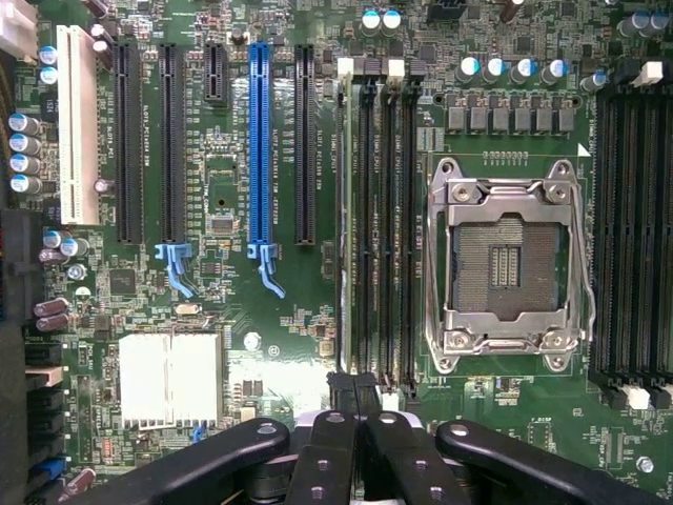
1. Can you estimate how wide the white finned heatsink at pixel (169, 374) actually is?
5 centimetres.
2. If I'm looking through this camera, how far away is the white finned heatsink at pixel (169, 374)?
19 centimetres.
